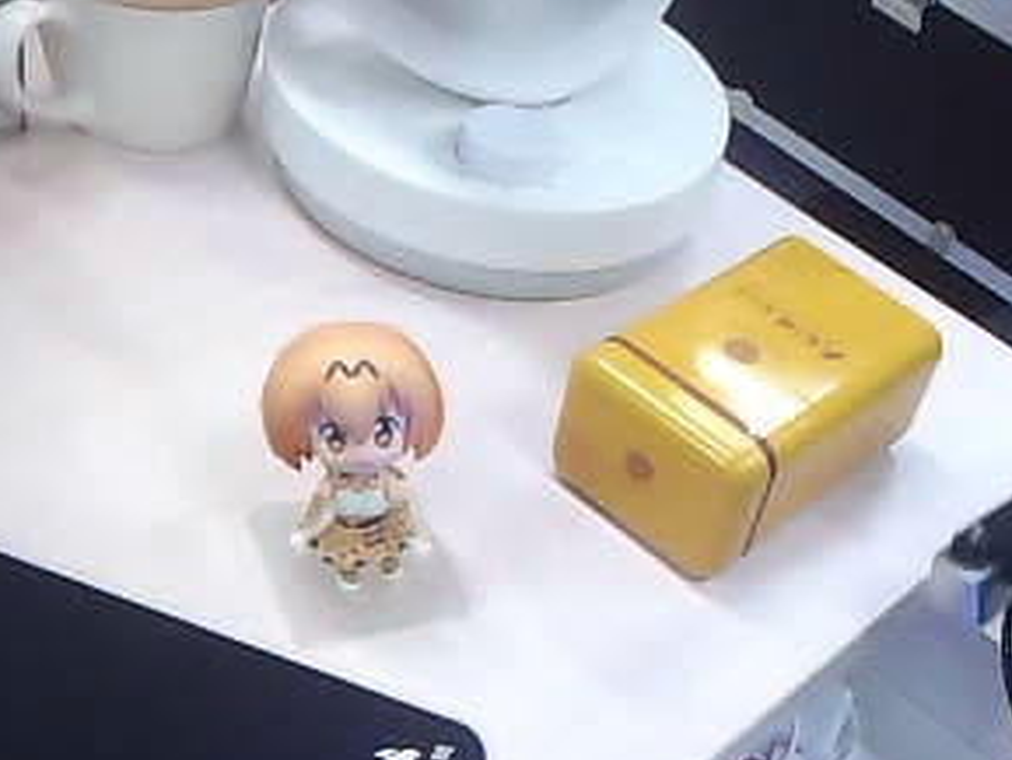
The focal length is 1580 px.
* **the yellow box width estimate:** 90 millimetres
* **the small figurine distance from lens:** 478 millimetres
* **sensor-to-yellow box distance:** 563 millimetres
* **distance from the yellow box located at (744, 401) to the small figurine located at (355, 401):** 150 millimetres
